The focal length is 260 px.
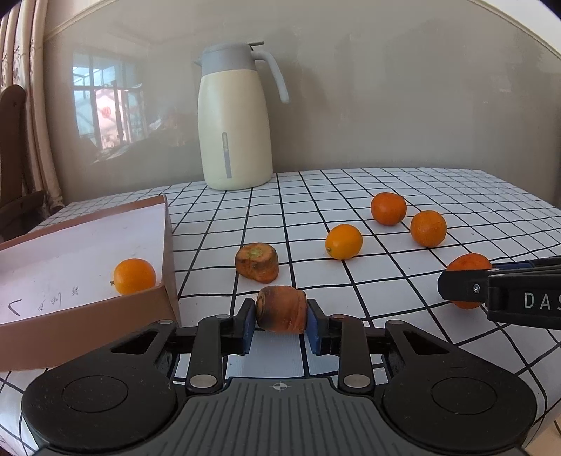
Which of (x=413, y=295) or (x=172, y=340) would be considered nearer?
(x=172, y=340)

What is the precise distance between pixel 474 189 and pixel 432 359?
49.7 centimetres

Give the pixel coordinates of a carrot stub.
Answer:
[280, 308]

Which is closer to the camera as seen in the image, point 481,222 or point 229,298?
point 229,298

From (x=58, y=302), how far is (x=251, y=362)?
20.5 centimetres

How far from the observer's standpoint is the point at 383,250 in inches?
9.48

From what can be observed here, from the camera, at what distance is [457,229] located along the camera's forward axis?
0.877 ft

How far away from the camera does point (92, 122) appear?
491mm

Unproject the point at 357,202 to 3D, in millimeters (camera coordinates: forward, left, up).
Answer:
(359, -110, 56)

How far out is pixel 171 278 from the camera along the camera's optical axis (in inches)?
7.26

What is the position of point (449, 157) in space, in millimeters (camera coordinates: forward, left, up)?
(563, -447, 225)

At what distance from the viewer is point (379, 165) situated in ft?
1.890

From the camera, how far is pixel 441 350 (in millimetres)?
69

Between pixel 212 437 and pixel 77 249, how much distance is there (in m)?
0.350

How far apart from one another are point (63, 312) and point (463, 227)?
392mm

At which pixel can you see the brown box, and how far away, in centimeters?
(85,245), 27.8 centimeters

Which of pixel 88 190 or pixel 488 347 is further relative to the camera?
pixel 88 190

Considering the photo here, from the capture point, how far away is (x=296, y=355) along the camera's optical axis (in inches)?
5.65

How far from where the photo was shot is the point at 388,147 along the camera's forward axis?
55.6cm
